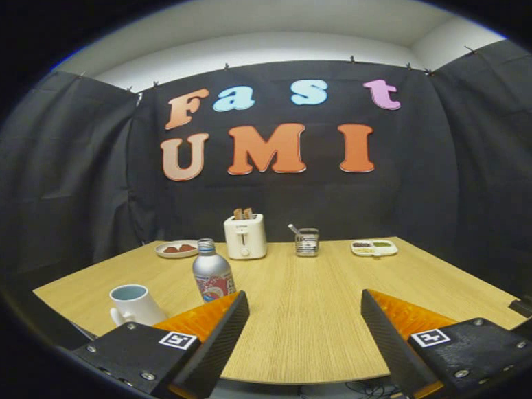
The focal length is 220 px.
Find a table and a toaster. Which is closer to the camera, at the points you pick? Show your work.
Table: at (306, 325), depth ≈ 37.8 cm
Toaster: at (246, 236), depth ≈ 72.9 cm
Comparison: 37.8 < 72.9
Closer: table
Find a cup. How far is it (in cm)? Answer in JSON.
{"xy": [135, 303], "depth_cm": 26.8}
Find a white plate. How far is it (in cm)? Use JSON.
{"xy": [176, 249], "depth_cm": 78.2}
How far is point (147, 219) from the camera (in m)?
0.965
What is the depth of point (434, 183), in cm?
91.5
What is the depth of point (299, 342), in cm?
32.3
